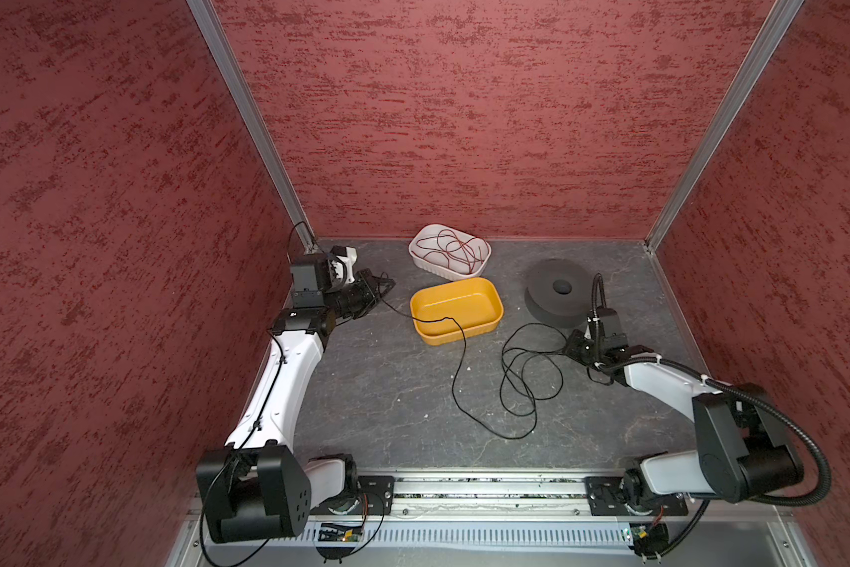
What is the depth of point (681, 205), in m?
1.117
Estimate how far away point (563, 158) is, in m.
1.015
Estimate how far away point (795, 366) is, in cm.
73.3
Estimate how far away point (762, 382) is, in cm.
81.6
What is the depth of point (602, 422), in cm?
86.4
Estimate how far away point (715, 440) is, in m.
0.453
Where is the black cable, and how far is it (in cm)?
(493, 434), 83.7 cm
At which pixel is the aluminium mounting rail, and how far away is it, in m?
(429, 493), 0.772 m
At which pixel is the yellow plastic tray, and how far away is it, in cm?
(475, 305), 106.8 cm
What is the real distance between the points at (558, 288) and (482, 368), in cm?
32.0
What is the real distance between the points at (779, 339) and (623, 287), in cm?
40.6
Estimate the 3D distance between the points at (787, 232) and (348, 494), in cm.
103.5
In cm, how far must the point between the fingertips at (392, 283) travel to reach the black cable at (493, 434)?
42.0
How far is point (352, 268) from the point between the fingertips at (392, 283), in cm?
10.5
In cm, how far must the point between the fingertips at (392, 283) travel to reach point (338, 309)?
16.1
